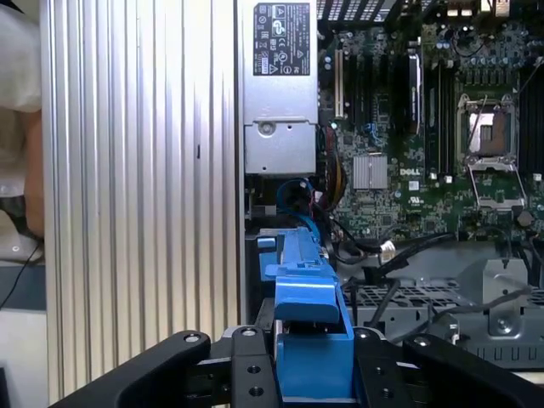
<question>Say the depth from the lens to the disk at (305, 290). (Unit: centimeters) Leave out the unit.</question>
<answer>11.2</answer>
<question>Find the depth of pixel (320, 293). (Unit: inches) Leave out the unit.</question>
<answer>4.4</answer>
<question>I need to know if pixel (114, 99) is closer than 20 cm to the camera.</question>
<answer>No.</answer>
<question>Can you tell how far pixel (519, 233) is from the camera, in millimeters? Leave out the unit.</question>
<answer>443</answer>
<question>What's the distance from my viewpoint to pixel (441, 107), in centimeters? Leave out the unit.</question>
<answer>42.4</answer>
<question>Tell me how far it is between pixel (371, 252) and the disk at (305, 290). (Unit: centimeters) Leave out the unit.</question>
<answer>35.0</answer>
